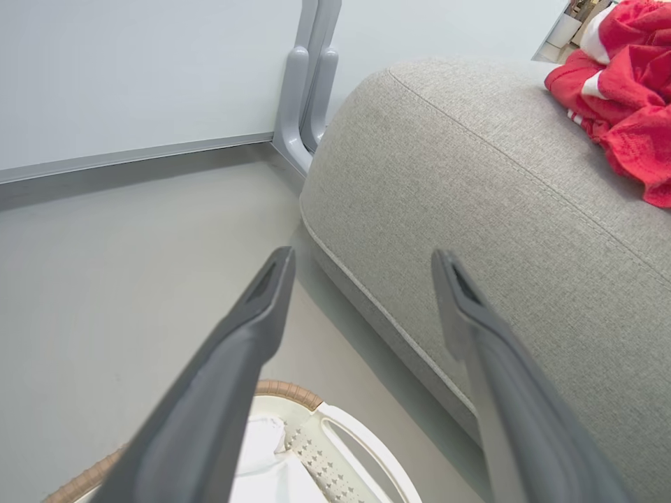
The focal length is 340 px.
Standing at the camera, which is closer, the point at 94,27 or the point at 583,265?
the point at 583,265

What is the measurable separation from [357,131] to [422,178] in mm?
100

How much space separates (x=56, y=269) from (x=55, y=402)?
0.606 ft

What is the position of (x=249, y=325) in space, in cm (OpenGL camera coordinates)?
(-2.1, -1.9, -8.6)

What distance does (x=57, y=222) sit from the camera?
50.7 centimetres

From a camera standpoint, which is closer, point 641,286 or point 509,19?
point 641,286

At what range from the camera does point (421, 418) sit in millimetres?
469

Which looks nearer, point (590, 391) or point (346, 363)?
point (590, 391)

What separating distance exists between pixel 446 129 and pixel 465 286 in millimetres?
266

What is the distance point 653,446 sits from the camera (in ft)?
0.776

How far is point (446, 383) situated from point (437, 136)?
264 millimetres

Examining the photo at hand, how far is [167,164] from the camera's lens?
2.181 ft

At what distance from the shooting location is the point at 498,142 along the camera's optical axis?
30.3cm

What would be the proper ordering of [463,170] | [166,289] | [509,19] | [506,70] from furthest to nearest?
[509,19], [166,289], [506,70], [463,170]

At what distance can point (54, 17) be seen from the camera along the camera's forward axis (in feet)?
1.264

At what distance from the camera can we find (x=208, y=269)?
0.534m

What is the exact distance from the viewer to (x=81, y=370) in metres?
0.387

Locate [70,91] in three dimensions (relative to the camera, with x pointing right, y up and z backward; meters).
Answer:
(-0.340, 0.207, -0.447)

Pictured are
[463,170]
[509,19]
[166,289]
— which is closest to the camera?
[463,170]

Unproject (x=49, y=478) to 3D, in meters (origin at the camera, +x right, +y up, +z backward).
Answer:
(-0.275, -0.217, -0.313)

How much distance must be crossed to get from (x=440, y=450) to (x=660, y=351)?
0.309 m

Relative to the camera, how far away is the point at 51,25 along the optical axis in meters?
0.389

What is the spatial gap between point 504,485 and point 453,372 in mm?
319
